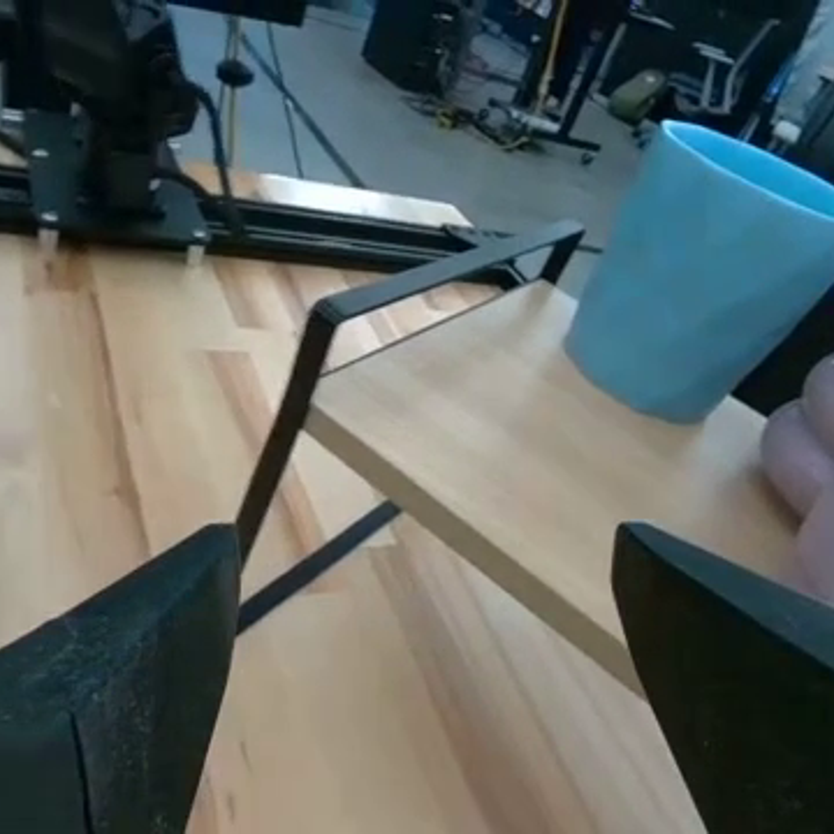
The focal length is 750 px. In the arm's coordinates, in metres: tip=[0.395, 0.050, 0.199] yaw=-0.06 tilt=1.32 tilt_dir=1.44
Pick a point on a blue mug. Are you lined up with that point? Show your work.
Blue mug: pixel (737, 232)
Spot straight below the gripper: below the image
Error right in the image ≈ 0.121 m
Error up in the image ≈ 0.175 m
Image right, in the arm's axes = (cos(yaw), sin(yaw)) = (cos(-0.06), sin(-0.06)) = (0.998, -0.060)
Image up, in the arm's axes = (-sin(yaw), cos(yaw)) = (0.060, 0.998)
Move = error right × image right + error up × image up = 0.121 × (0.998, -0.060) + 0.175 × (0.060, 0.998) = (0.131, 0.167) m
Goal = tip + move = (0.395, 0.050) + (0.131, 0.167) = (0.526, 0.217) m
Length of the move = √(0.131² + 0.167²) = 0.212 m
Lined up (within 0.02 m)? 0.212 ≥ 0.02, so no
